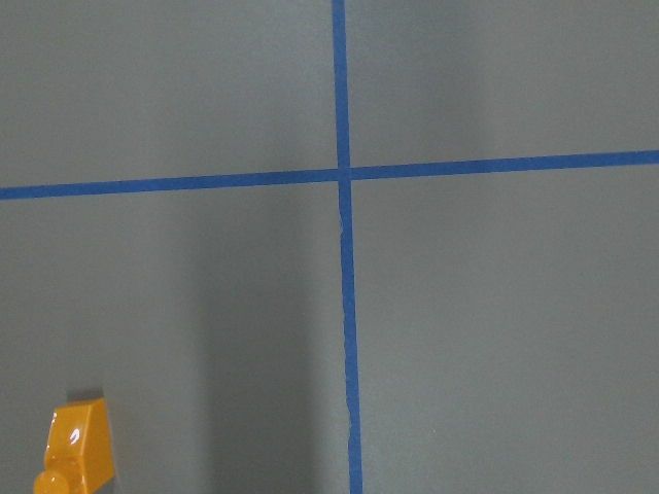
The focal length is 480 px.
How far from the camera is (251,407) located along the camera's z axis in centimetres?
37.6

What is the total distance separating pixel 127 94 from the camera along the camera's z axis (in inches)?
15.37

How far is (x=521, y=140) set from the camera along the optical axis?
1.199 ft

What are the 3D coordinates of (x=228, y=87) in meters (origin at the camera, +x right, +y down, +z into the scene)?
(-0.083, -0.127, 0.384)

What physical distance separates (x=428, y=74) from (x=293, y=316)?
0.713ft

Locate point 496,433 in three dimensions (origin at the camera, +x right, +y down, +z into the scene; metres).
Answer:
(0.126, 0.144, 0.362)

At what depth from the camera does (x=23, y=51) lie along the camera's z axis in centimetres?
39.8

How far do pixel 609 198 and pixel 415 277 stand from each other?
15.7cm

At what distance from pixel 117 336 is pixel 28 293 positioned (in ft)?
0.278

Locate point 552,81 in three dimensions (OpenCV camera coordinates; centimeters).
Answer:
(17.0, -12.6, 36.5)

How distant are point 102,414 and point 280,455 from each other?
145mm

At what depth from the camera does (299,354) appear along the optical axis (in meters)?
0.375

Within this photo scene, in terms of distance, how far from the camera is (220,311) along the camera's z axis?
1.247 feet

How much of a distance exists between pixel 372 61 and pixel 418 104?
5.0 centimetres

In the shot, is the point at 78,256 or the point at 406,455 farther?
the point at 78,256

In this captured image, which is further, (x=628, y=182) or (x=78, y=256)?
(x=78, y=256)

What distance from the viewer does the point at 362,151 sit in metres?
0.375

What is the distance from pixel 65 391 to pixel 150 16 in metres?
0.315

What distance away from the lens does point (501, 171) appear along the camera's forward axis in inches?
14.41

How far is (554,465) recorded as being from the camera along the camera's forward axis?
35.9 cm
